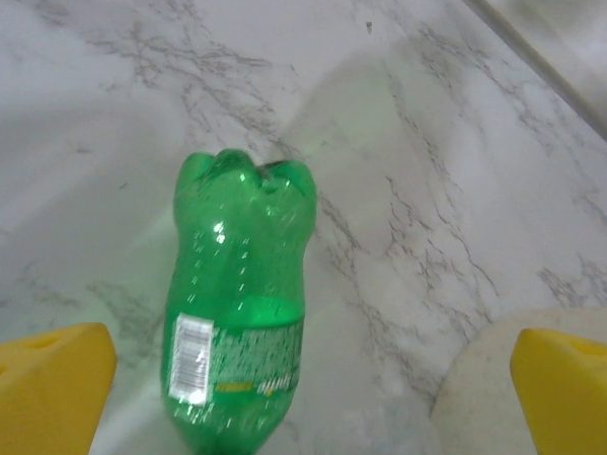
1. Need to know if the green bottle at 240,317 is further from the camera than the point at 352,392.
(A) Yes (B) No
(B)
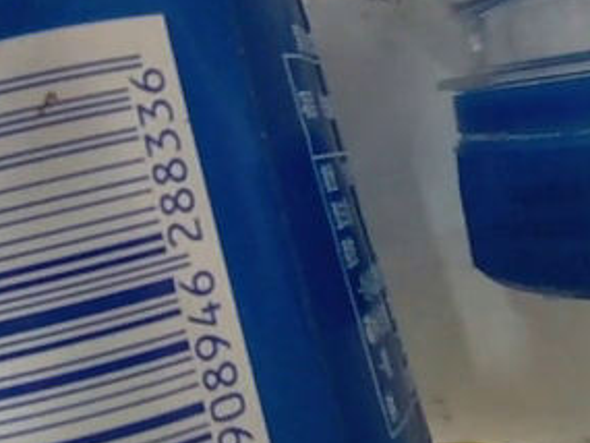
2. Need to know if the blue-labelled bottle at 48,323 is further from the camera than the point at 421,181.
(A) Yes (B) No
(B)
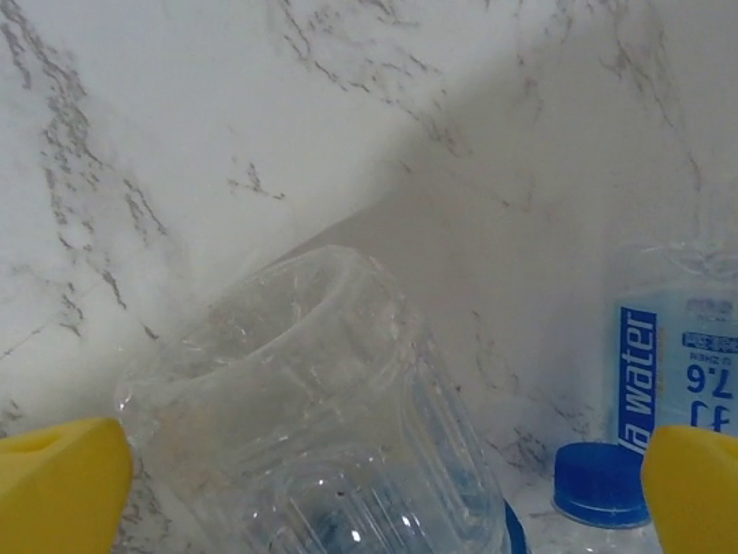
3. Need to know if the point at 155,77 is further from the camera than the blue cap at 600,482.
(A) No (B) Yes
(A)
